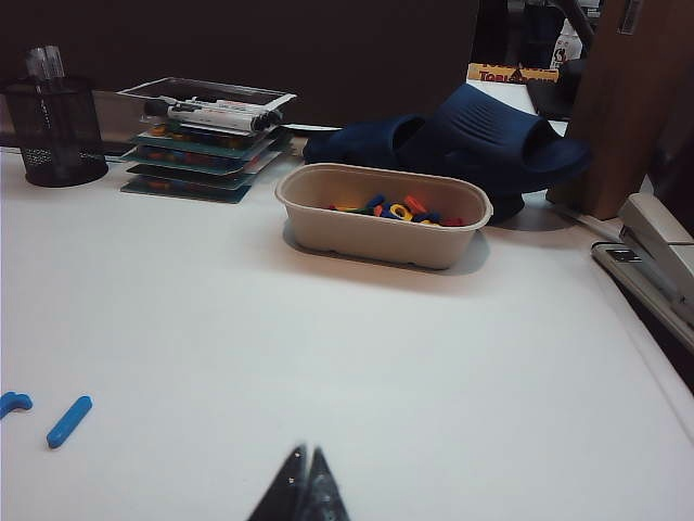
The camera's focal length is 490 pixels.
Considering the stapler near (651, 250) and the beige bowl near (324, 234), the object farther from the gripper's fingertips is the stapler.
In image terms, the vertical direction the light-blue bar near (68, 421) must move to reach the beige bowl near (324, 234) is up.
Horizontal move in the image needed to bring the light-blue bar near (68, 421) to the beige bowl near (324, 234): right.
